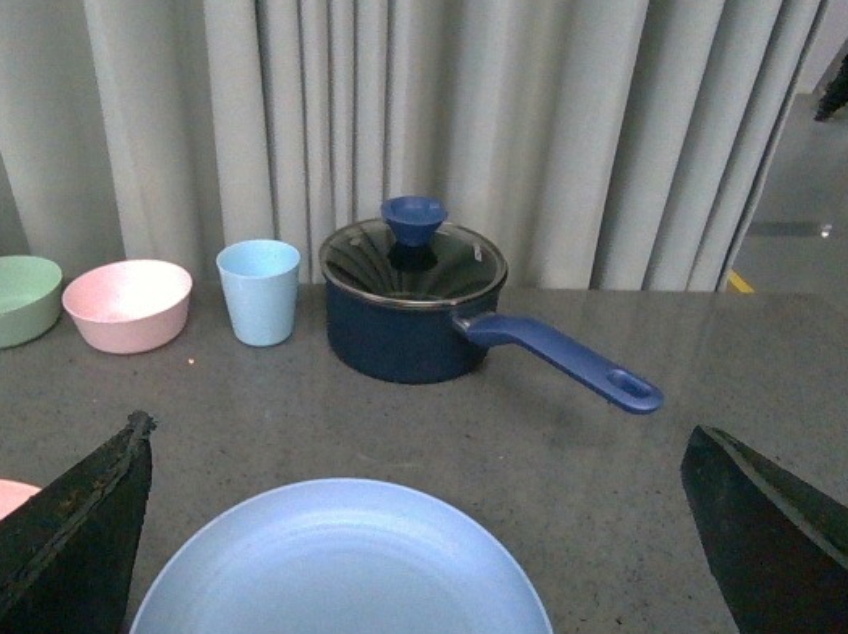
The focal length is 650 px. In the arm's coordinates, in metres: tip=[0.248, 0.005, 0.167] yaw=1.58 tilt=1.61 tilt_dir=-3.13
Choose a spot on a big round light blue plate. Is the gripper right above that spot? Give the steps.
Big round light blue plate: at (344, 584)
Going straight down, the gripper lands: below the picture
Error right in the picture ≈ -0.022 m
Error up in the picture ≈ 0.187 m
Picture right, in the arm's axes = (cos(yaw), sin(yaw)) = (cos(1.58), sin(1.58)) = (-0.009, 1.000)
Picture up, in the arm's axes = (-sin(yaw), cos(yaw)) = (-1.000, -0.009)
Move = error right * picture right + error up * picture up = -0.022 * (-0.009, 1.000) + 0.187 * (-1.000, -0.009) = (-0.187, -0.024) m
Target = tip + move = (0.248, 0.005) + (-0.187, -0.024) = (0.061, -0.019) m
Length of the move = sqrt((-0.187)^2 + (-0.024)^2) = 0.189 m
Lined up (within 0.02 m)? 0.189 >= 0.02, so no
